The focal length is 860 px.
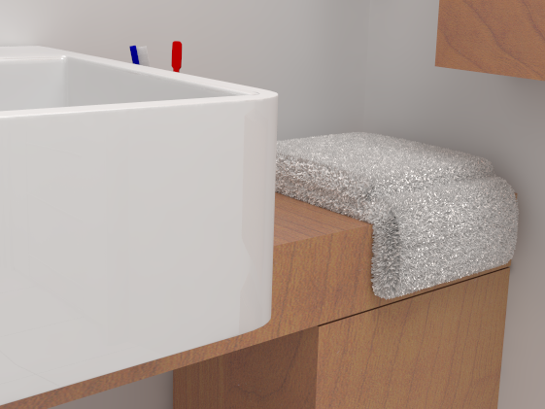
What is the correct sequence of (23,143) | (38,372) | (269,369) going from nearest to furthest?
(23,143)
(38,372)
(269,369)

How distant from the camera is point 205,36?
1355mm

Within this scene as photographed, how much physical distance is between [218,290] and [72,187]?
0.58 ft

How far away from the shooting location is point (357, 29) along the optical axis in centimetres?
155

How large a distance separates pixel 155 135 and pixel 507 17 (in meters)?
0.63

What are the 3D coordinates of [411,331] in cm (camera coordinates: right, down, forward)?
(20, 19, 126)

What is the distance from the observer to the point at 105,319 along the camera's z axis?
0.71 metres

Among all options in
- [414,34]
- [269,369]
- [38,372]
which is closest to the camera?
[38,372]

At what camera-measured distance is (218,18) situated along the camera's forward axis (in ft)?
4.47

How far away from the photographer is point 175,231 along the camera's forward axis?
28.8 inches

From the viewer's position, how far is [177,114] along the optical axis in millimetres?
707

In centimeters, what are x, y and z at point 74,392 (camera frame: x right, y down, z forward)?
(-21, 20, 93)

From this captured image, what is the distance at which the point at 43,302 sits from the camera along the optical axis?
0.67 m

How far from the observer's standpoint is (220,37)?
1.37m

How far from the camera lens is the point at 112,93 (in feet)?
3.27

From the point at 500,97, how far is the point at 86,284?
87cm

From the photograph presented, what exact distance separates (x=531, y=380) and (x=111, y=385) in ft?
2.44

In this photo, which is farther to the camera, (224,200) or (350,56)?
(350,56)

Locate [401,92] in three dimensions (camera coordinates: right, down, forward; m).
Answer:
(0.23, -0.20, 1.53)

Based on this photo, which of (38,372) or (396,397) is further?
(396,397)

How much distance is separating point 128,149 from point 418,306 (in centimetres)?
69

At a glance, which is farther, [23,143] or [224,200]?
[224,200]

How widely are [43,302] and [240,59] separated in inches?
31.8
